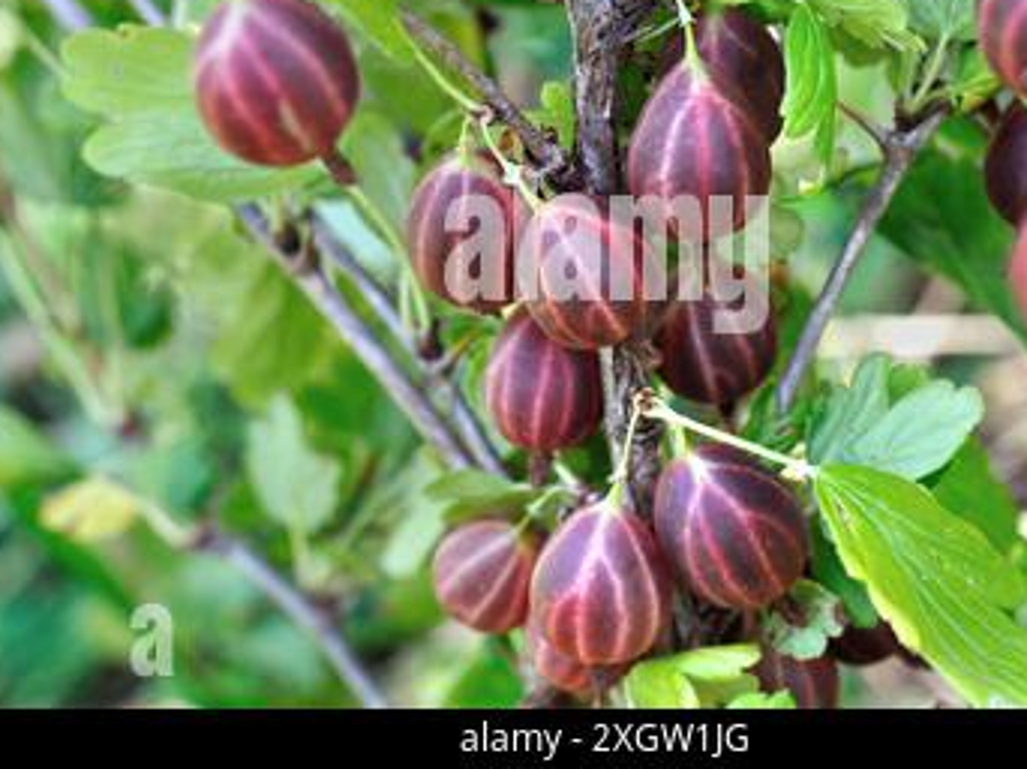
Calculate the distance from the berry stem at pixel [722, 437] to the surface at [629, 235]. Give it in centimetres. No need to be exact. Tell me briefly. Best guess: 3 cm.
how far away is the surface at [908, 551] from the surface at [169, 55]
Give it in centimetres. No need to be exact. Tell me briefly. It's about 12 cm.
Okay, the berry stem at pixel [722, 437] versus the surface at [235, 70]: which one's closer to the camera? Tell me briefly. The surface at [235, 70] is nearer.
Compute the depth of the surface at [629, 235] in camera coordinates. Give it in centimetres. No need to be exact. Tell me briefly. Roughly 32 cm from the viewpoint.
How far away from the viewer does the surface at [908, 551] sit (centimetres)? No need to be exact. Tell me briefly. I'd say 33 cm.
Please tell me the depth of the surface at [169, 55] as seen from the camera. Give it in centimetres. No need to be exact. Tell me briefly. That's 37 cm.
